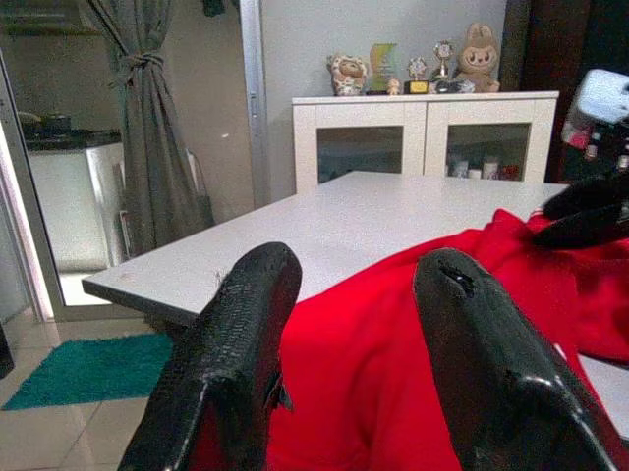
The z-distance from the camera to pixel (438,119) is 108.4 cm.
The z-distance from the camera to pixel (547,390) is 5.7 cm.
The z-distance from the camera to pixel (346,66) is 134.0 cm.
The z-distance from the camera to pixel (176,168) is 132.4 cm.
The z-distance from the camera to pixel (167,305) is 32.9 cm.
The z-distance from the camera to pixel (423,172) is 113.1 cm.
